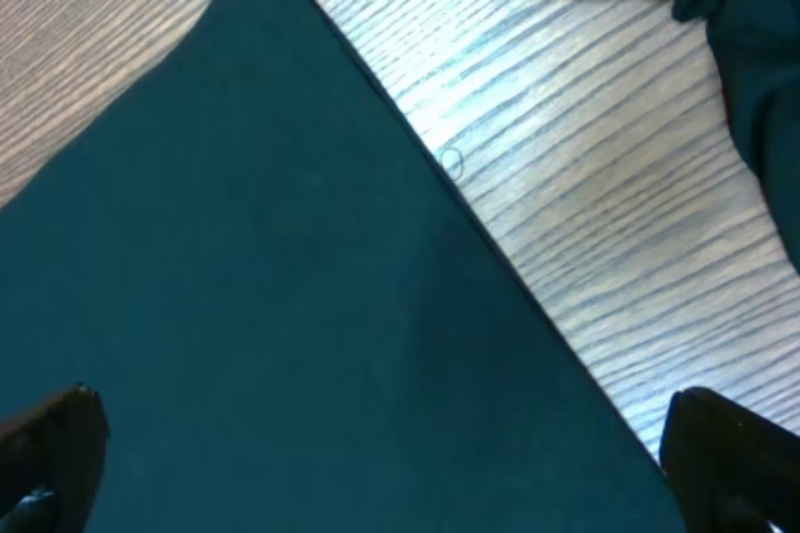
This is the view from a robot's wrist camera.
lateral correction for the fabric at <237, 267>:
left
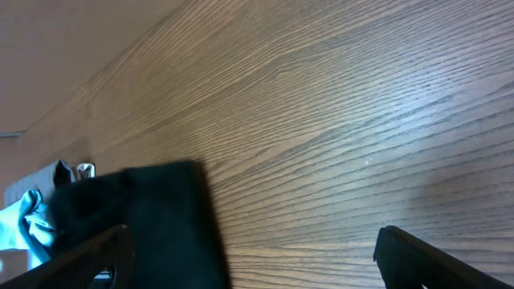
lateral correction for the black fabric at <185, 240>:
left
